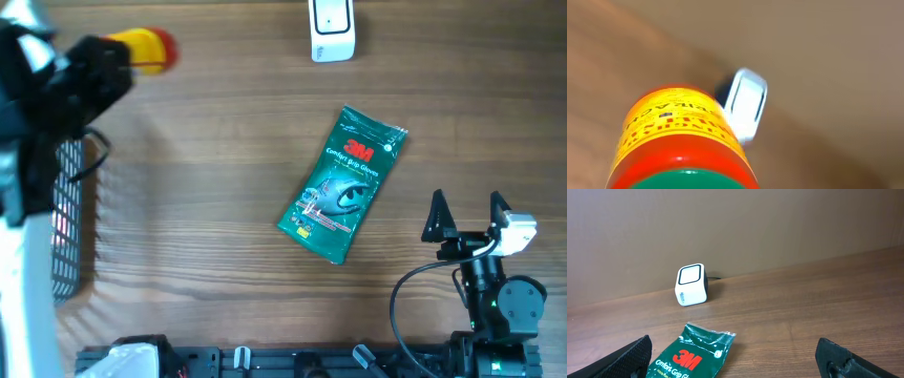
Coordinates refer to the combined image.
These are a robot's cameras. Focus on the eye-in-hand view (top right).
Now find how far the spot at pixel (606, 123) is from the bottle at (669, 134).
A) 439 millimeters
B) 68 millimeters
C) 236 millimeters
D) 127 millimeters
A
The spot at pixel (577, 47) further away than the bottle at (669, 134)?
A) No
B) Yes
B
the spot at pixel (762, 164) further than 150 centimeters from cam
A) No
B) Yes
A
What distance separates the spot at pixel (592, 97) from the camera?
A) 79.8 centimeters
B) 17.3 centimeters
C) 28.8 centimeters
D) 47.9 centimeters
D
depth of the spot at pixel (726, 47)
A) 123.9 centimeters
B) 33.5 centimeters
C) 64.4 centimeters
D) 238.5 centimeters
C
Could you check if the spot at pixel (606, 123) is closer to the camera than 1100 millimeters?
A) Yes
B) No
A
